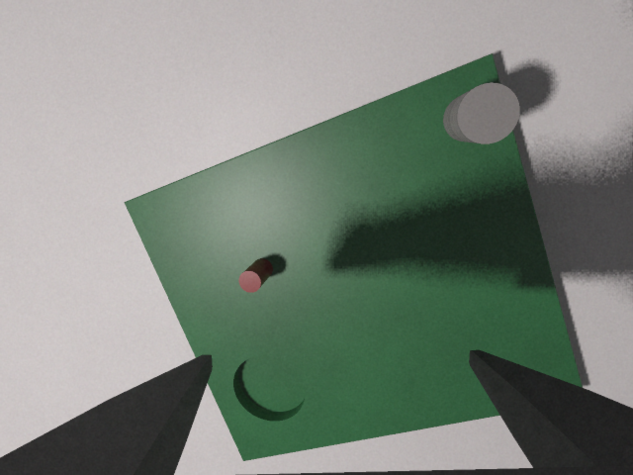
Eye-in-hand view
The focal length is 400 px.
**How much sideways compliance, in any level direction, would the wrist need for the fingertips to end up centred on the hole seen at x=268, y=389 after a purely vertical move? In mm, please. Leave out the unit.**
71

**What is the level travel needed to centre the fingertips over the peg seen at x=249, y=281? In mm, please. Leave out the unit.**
44

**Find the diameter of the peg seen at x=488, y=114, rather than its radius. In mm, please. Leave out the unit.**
17

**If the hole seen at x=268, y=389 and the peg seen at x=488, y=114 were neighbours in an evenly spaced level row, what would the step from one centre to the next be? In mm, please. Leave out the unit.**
154

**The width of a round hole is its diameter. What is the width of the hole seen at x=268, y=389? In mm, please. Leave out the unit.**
38

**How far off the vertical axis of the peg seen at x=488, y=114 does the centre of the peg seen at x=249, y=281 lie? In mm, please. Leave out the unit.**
107

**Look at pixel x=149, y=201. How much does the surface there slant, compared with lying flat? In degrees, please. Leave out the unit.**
0

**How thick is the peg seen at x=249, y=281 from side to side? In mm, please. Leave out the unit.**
10

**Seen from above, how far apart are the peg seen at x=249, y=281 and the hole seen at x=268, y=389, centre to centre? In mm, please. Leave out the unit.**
64

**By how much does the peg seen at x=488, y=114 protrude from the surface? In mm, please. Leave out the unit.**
36

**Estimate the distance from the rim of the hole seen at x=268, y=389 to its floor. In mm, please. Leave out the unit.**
7

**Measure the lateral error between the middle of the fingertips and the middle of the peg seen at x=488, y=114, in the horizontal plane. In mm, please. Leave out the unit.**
83

